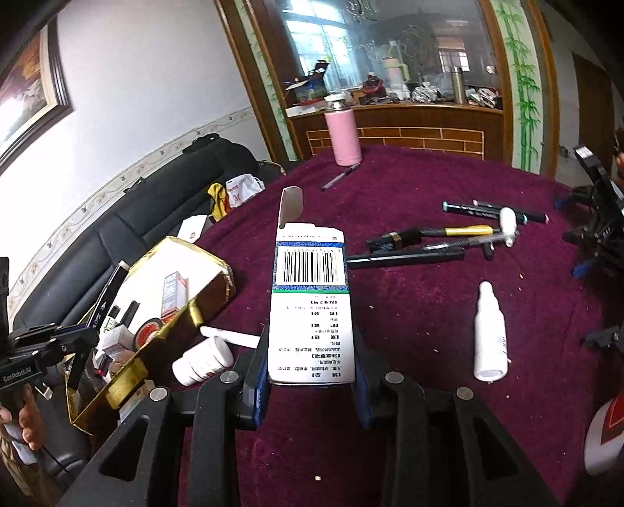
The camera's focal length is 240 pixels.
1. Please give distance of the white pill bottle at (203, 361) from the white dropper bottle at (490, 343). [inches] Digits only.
10.1
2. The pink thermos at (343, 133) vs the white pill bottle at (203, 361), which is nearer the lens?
white pill bottle
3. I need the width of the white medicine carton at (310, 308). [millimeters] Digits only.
34
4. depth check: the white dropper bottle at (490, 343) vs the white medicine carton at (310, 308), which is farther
white dropper bottle
